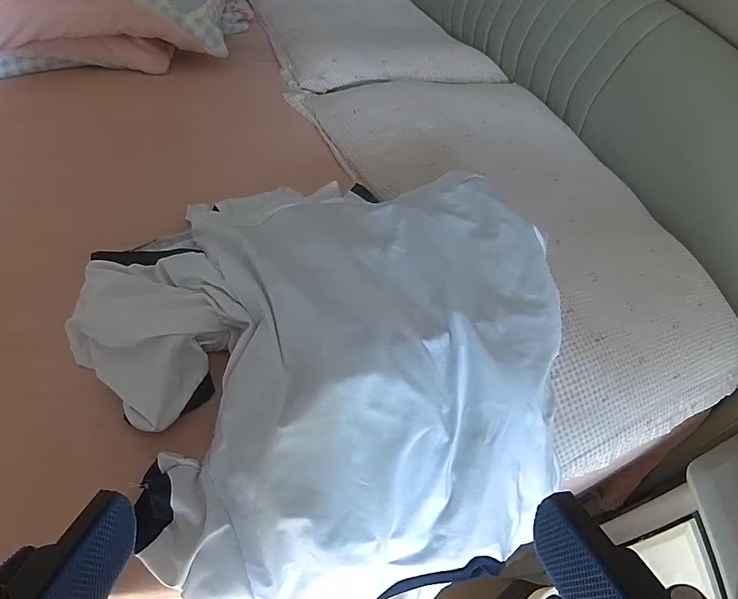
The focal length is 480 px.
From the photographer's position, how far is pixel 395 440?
29.8cm

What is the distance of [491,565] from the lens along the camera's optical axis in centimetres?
31.1

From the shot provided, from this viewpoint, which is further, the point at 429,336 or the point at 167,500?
the point at 429,336

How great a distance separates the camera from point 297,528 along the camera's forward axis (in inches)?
11.09

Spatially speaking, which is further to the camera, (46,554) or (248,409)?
(248,409)

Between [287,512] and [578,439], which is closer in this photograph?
[287,512]

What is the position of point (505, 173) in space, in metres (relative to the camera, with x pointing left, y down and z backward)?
(-0.181, -0.168, -0.600)

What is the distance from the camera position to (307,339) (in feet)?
1.04

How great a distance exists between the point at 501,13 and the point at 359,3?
1.249ft

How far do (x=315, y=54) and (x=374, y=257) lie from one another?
1.922 feet

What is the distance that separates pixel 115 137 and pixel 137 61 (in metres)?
0.23

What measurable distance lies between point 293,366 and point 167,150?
41.7cm

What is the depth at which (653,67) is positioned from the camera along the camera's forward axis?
1.782 ft

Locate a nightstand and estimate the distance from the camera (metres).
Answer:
[730, 490], 0.390 metres

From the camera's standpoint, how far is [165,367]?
0.33 m

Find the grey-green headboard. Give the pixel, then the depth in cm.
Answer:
(687,73), 50.2 cm

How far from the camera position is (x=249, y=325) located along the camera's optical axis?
13.88 inches

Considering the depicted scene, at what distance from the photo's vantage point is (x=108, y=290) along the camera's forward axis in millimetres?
361

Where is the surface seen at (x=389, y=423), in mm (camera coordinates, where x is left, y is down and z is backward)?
(-14, 79, -300)
